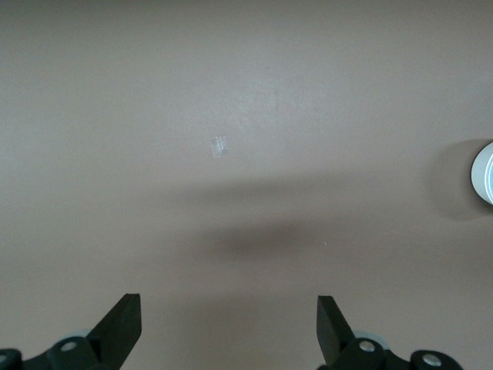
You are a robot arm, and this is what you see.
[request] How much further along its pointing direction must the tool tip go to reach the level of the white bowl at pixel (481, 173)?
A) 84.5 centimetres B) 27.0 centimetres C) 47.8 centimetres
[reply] B)
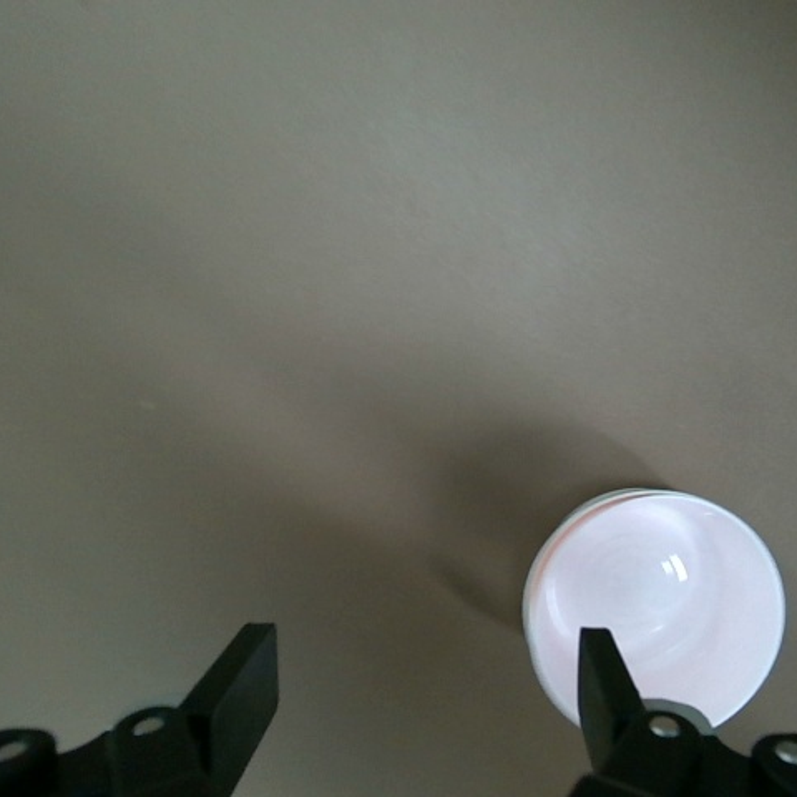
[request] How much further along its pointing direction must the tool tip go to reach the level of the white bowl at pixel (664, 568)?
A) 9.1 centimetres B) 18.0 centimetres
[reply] B)
